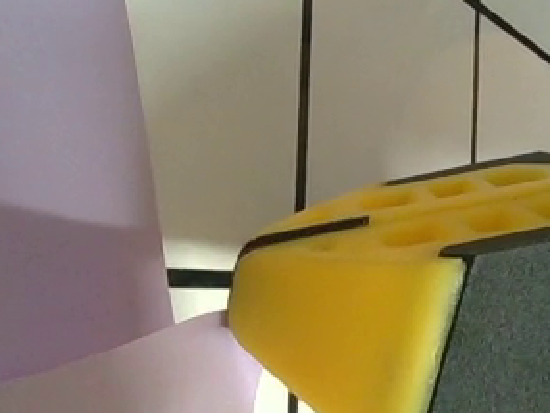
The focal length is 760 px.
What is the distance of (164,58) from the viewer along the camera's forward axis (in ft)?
0.514

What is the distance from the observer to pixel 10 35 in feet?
0.427

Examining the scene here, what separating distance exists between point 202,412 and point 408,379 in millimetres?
67

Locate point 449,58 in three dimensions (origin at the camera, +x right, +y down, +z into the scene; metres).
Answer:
(0.058, -0.049, 0.255)

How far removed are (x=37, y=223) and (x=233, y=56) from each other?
0.205ft

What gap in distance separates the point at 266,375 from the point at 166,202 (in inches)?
1.97

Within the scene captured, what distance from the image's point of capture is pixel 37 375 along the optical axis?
131 millimetres

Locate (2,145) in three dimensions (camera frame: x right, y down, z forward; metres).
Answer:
(-0.044, -0.010, 0.128)

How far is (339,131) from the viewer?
0.204 metres

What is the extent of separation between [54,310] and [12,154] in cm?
2.7

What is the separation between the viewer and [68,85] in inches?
5.45

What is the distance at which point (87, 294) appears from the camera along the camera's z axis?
5.50 inches

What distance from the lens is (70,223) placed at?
137 mm

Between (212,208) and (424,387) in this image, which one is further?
(212,208)

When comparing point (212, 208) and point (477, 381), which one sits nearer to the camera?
point (477, 381)

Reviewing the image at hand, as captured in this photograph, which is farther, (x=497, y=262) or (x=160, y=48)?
(x=160, y=48)

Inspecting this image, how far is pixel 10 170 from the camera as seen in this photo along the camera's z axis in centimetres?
12.9

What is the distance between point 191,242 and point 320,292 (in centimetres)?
5.2

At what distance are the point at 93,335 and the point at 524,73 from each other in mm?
229

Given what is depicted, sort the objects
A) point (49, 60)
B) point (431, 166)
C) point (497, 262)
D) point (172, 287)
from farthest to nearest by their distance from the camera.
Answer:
point (431, 166), point (172, 287), point (49, 60), point (497, 262)

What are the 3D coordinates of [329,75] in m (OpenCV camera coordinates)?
(0.015, -0.034, 0.201)

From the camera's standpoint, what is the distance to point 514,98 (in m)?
0.301

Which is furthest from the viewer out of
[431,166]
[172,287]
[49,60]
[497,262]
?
[431,166]
